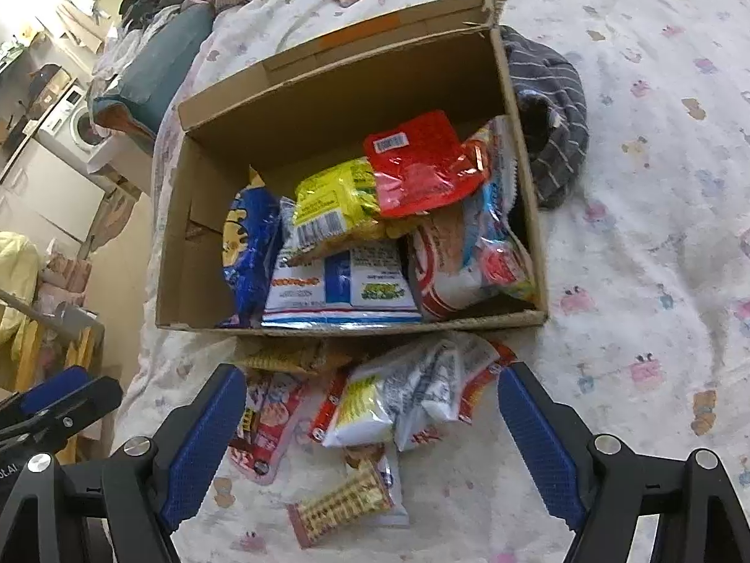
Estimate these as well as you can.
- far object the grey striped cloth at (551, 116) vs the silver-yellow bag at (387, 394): grey striped cloth
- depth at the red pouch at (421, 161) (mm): 237
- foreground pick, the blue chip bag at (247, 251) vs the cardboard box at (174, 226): blue chip bag
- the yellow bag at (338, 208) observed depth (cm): 22.8
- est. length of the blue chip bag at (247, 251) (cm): 9.7
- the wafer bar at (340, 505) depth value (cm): 20.7
